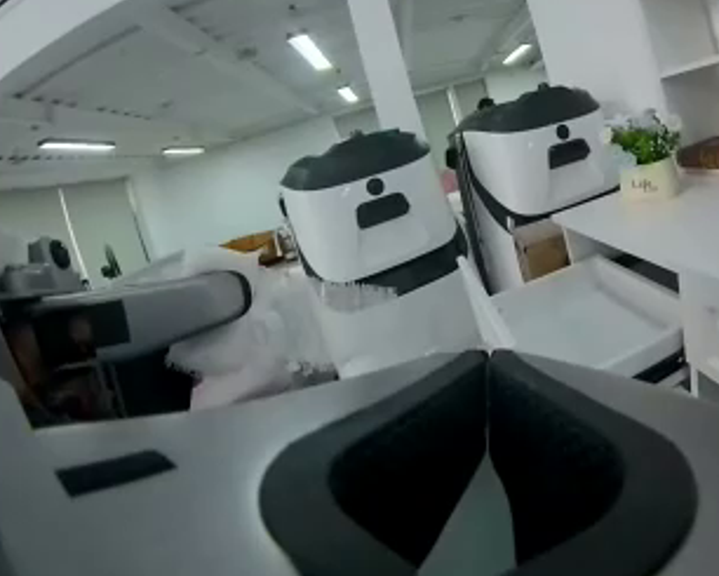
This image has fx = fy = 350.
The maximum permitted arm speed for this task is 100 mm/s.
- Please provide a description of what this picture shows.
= The picture shows a tilted view from a gripper in a bright white room, with two white machines with dark grey tops, white furniture with a drawer pulled out, and a pot of flowers to the right.
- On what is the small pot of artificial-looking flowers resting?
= On the white desk or counter
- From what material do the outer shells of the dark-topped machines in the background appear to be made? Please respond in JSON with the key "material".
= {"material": "plastic"}
- What distance is the open drawer at pixel (574, 316) from the camera at? I need it in centimeters. Leave out the unit.
= 65.8
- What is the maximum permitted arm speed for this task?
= 100 mm/s
